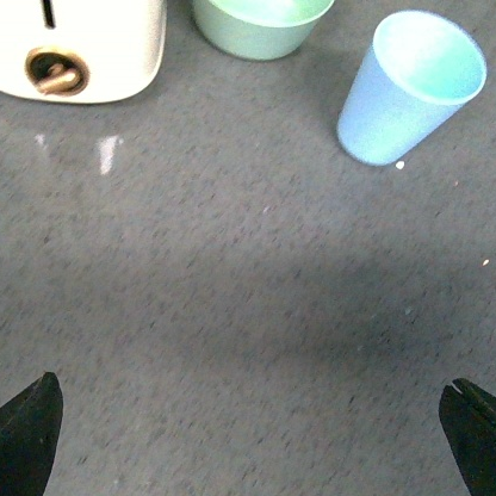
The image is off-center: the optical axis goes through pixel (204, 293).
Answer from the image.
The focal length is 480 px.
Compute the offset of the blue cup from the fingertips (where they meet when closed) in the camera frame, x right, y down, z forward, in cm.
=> [14.6, -18.2, 23.2]
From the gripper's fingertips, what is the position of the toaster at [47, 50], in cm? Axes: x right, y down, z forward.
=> [-10.0, -16.1, 17.1]
